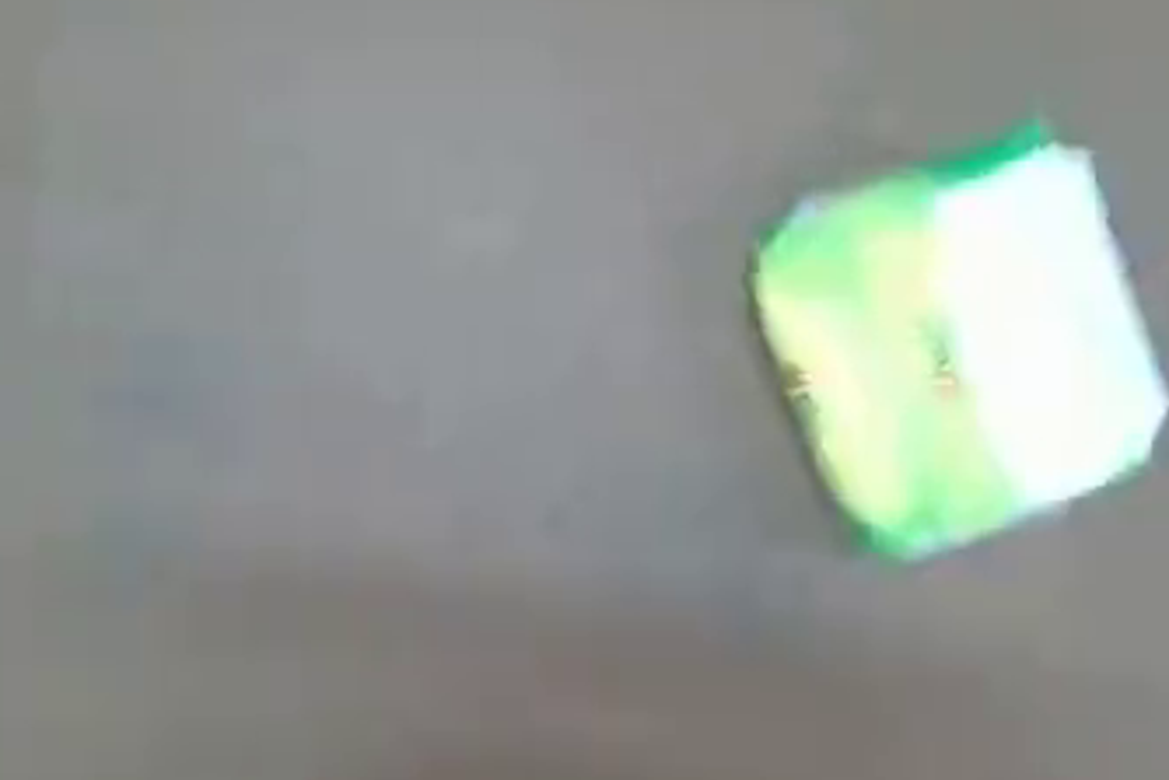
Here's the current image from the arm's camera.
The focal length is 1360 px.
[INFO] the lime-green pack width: 12.9cm.
